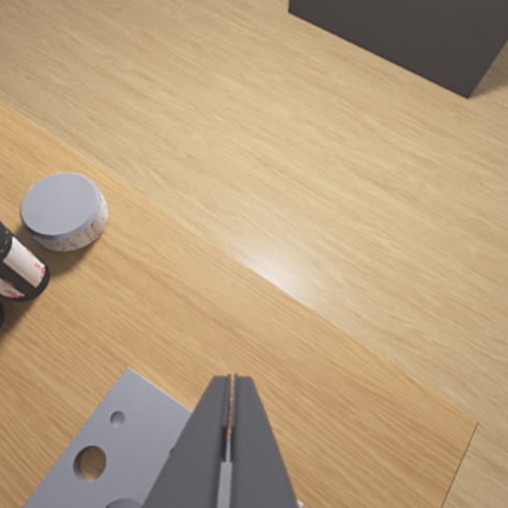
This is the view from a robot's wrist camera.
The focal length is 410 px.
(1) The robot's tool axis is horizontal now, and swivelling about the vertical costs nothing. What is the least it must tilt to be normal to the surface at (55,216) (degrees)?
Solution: 90
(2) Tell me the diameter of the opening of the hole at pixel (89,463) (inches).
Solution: 1.1
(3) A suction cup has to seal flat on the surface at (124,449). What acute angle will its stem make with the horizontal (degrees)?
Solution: 90
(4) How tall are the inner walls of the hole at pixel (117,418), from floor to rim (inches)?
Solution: 0.3
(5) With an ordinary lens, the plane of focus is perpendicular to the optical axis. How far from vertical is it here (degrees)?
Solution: 65
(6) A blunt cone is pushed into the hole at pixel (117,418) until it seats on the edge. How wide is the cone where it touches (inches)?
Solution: 0.5
